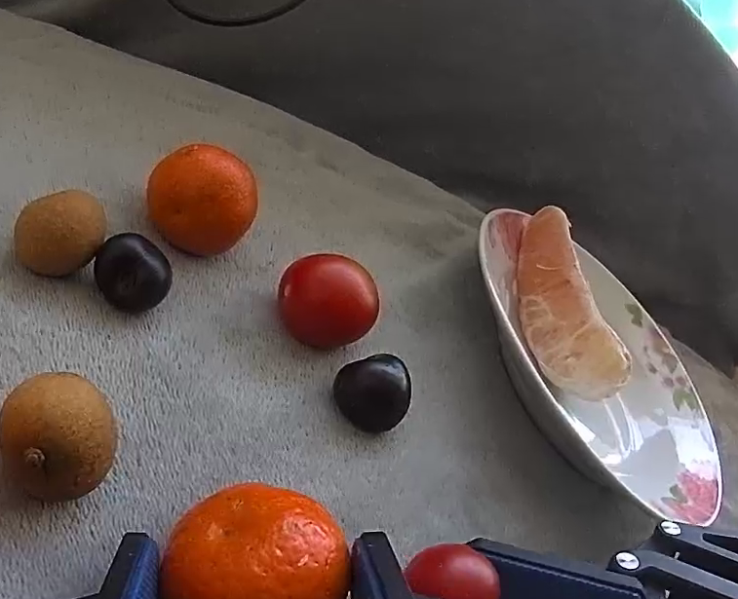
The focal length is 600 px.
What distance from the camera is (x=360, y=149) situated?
12.58 inches

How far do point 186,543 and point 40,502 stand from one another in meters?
0.04

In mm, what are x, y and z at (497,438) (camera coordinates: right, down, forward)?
(50, 51, 221)

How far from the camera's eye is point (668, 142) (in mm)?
366

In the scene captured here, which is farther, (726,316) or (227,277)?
(726,316)

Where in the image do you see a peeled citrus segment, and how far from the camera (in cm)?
(565,322), 26.2 cm

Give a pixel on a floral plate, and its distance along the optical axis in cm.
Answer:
(629, 430), 29.1 cm

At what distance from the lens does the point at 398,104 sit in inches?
13.20

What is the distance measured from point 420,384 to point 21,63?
0.690 feet

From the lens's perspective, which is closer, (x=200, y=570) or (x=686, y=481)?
(x=200, y=570)

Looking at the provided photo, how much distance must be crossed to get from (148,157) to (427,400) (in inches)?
5.42

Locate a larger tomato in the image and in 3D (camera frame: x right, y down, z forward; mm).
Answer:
(327, 298), at (-13, 0, 185)

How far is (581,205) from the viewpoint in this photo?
398 mm

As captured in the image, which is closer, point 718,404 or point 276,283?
point 276,283

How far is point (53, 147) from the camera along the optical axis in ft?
0.62

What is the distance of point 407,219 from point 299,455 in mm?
159

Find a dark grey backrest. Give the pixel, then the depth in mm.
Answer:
(463, 0), 292 mm

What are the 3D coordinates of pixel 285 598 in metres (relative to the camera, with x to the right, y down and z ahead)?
(-0.014, 0.055, 0.100)

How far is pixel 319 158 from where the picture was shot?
0.29 meters

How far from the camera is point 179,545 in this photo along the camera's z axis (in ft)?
0.35

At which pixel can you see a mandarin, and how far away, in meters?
[253, 574], 0.101 meters

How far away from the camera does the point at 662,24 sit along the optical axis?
0.31 m
